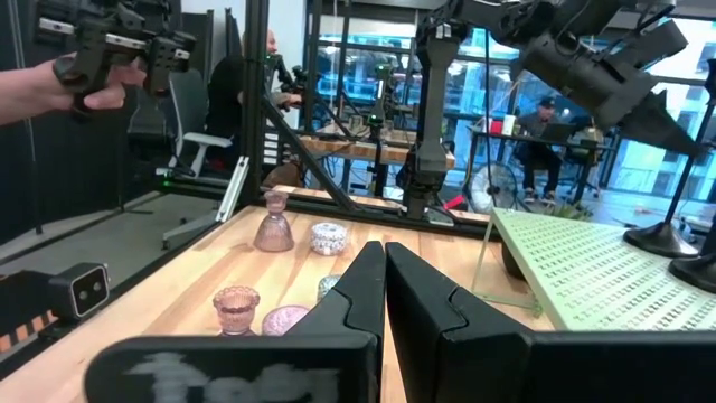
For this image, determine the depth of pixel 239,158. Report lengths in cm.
76 cm

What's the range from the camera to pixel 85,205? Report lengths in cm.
260 cm

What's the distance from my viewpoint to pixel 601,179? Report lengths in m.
4.27 m

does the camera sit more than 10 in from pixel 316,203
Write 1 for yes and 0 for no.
1

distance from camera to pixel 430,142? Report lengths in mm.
720 mm

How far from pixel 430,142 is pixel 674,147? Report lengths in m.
0.40 m

